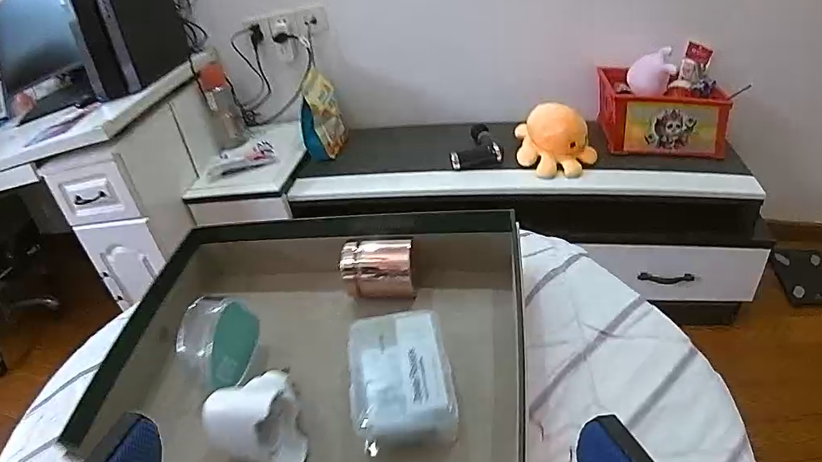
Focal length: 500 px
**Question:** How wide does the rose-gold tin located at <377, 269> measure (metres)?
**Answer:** The physical width of the rose-gold tin located at <377, 269> comes out to 0.054 meters.

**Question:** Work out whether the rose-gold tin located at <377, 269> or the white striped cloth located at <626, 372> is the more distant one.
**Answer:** Comparing the white striped cloth located at <626, 372> and the rose-gold tin located at <377, 269>, the more distant object is the rose-gold tin.

